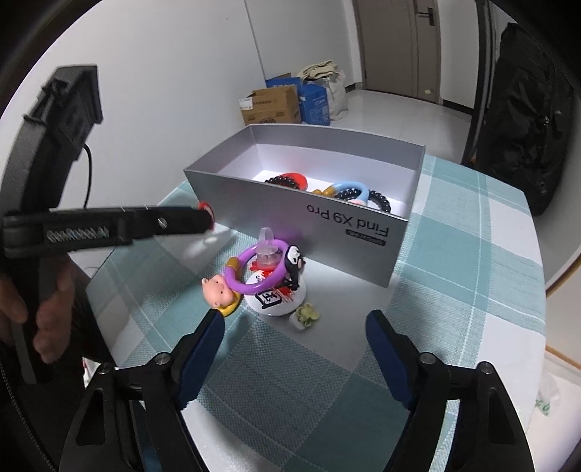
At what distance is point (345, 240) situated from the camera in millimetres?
128

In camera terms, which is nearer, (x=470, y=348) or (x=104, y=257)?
(x=470, y=348)

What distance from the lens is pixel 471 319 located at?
112 mm

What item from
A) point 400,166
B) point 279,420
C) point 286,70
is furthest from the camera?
point 286,70

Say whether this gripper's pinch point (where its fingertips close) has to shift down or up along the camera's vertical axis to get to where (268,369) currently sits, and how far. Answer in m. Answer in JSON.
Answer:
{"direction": "down", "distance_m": 0.033}

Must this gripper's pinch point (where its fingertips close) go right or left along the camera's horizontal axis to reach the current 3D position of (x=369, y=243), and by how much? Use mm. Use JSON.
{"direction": "right", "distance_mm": 39}

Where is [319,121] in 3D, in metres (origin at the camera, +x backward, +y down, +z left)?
(-1.180, -0.790, -0.141)

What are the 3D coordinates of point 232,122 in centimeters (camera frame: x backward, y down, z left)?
(-100.6, -68.4, 33.5)

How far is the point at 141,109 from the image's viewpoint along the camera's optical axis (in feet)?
1.985

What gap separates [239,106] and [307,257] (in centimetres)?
118.7

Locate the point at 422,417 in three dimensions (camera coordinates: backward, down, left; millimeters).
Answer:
(-41, 44, -34)

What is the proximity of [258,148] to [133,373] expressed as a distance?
242 millimetres

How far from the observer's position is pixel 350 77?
5.708ft

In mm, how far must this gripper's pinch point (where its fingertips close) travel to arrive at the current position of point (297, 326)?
8

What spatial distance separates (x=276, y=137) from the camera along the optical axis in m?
0.210

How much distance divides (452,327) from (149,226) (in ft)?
0.622

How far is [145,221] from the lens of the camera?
0.316ft

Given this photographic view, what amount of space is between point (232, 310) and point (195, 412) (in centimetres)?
7.7

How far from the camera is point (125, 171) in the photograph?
26.69 inches

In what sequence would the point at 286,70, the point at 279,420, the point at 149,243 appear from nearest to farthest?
the point at 279,420 → the point at 149,243 → the point at 286,70

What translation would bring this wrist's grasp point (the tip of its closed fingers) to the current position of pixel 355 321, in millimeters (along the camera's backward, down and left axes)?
(-2, 6, -36)

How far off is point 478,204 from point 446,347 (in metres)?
0.159

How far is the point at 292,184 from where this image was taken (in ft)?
0.676

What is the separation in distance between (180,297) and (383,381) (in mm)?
158

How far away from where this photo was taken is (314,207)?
12.1 centimetres

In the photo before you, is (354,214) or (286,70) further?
(286,70)
